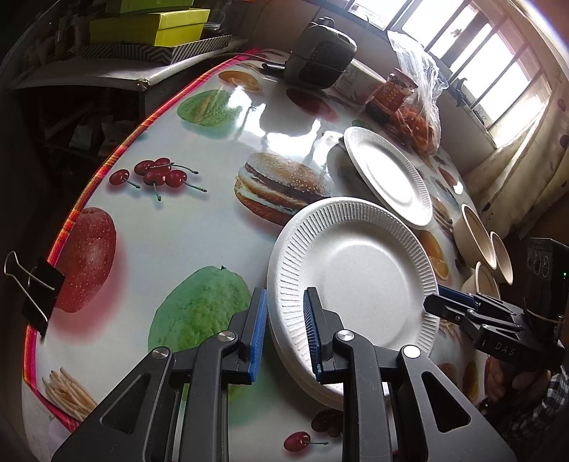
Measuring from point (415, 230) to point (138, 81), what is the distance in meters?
0.454

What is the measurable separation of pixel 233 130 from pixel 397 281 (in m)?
0.226

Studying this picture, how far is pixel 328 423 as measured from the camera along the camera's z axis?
0.371ft

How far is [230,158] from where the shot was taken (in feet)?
0.621

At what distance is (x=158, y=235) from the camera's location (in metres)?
0.135

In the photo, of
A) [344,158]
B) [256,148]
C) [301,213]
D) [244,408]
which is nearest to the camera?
[244,408]

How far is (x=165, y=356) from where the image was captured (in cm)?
6.3

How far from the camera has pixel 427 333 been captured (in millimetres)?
160

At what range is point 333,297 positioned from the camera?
15.8 cm

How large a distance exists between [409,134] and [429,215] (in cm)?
27.2

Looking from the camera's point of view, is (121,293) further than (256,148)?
No

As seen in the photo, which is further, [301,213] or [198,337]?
[301,213]

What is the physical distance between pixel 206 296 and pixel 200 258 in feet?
0.085

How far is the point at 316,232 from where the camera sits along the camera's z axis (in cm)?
16.9

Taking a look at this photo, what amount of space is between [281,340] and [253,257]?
2.43 inches

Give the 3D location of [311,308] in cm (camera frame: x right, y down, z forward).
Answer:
(1.4, 3.3, 10.0)

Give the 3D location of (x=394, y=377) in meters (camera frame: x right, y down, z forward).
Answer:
(0.042, 0.052, 0.062)

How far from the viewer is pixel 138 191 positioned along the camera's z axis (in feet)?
0.462

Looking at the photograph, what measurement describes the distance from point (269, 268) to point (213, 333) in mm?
56

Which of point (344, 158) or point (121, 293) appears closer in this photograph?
point (121, 293)

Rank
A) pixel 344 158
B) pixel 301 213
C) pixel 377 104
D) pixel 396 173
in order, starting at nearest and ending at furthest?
pixel 301 213, pixel 344 158, pixel 396 173, pixel 377 104

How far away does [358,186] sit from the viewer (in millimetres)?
245

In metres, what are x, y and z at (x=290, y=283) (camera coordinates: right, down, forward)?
(0.005, 0.030, 0.144)
